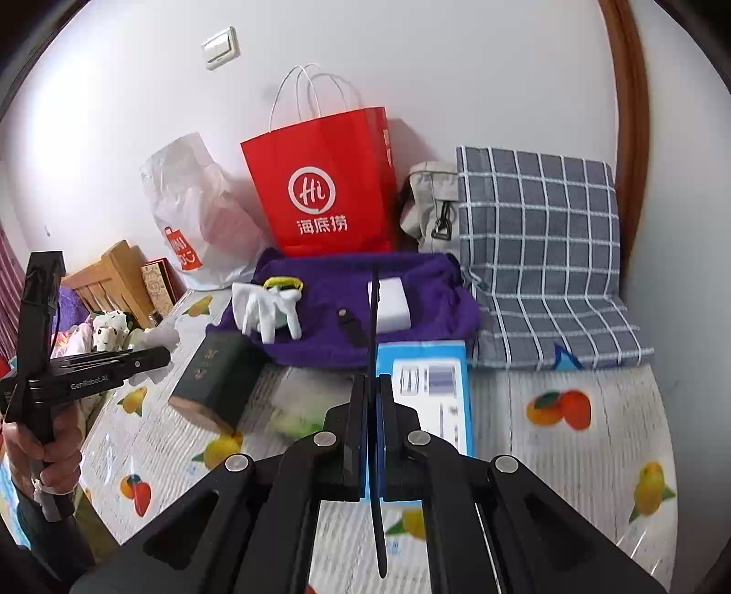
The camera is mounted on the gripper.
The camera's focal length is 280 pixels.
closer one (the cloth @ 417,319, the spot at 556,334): The spot at 556,334
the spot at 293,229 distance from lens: 491mm
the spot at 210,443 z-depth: 283mm
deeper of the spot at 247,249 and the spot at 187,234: The spot at 247,249
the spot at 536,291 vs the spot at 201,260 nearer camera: The spot at 536,291
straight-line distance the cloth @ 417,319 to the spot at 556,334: 185mm
